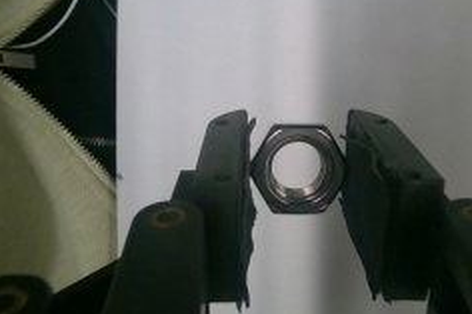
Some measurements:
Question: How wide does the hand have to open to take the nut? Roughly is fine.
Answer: 2 centimetres, roughly.

